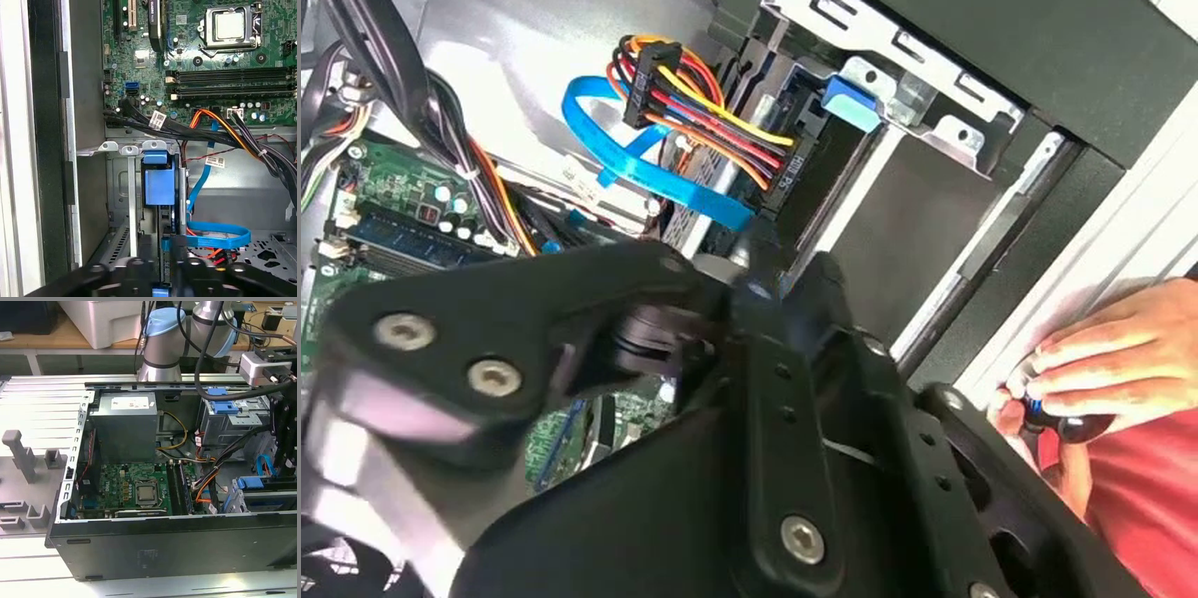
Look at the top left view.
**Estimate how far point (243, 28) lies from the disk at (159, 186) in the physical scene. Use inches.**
9.1 inches

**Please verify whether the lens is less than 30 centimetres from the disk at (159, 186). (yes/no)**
yes

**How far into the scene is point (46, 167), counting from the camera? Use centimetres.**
17.1 centimetres

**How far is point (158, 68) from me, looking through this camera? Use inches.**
12.3 inches

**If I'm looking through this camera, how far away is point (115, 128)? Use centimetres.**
33.1 centimetres

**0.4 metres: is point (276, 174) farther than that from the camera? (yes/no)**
no

